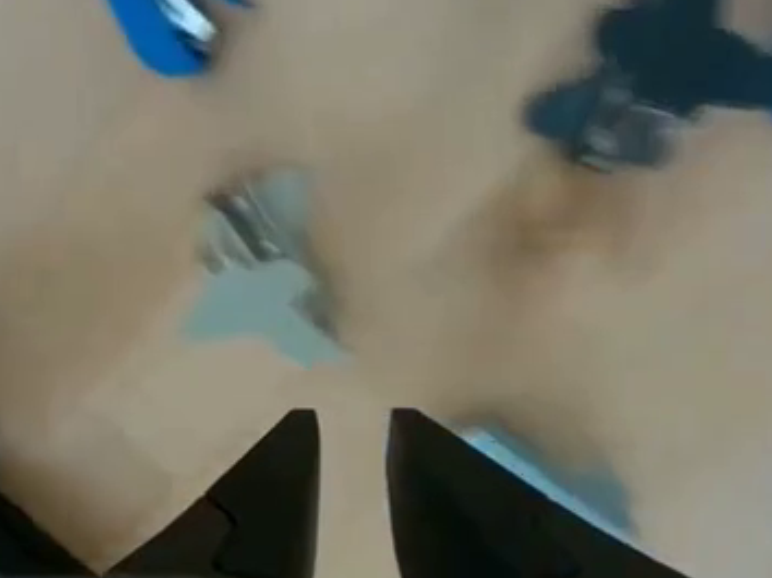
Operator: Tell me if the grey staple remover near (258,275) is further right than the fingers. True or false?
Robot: False
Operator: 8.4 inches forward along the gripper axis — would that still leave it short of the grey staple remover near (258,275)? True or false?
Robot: False
